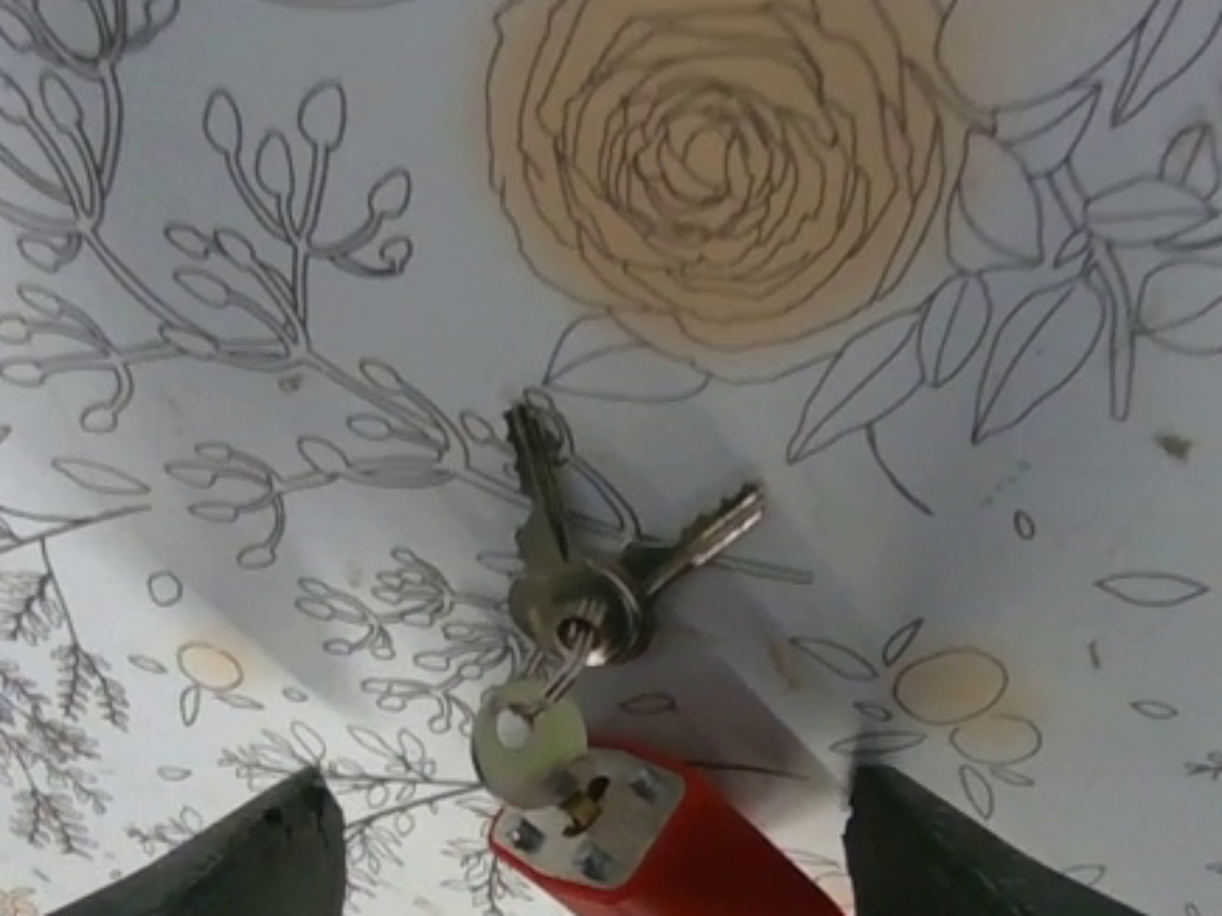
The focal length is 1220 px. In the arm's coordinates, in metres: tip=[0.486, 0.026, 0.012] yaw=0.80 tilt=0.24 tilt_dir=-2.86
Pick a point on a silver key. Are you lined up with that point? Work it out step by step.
Silver key: pixel (585, 594)
Spot straight below the gripper: (594, 784)
Gap right in the picture ≈ -0.001 m
Gap up in the picture ≈ 0.028 m
Picture right, in the arm's axes = (cos(yaw), sin(yaw)) = (cos(0.80), sin(0.80)) = (0.697, 0.717)
Picture up, in the arm's axes = (-sin(yaw), cos(yaw)) = (-0.717, 0.697)
Move = gap right × picture right + gap up × picture up = -0.001 × (0.697, 0.717) + 0.028 × (-0.717, 0.697) = (-0.021, 0.019) m
Goal = tip + move = (0.486, 0.026) + (-0.021, 0.019) = (0.465, 0.045) m
Distance to move = √((-0.021)² + 0.019²) = 0.028 m
Lined up (within 0.02 m)? 0.028 ≥ 0.02, so no
